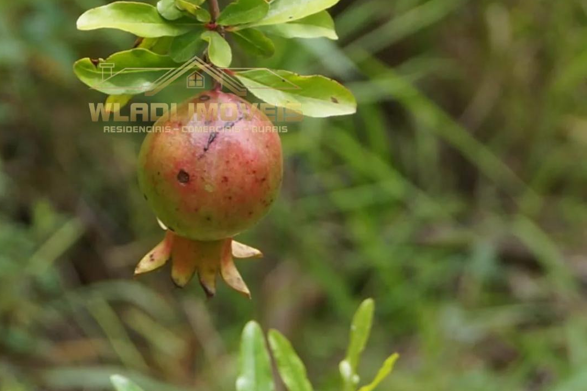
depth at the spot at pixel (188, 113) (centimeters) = 44.6
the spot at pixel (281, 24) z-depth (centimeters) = 44.8
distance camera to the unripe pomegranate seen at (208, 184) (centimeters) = 43.0
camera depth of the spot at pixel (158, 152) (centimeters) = 44.0
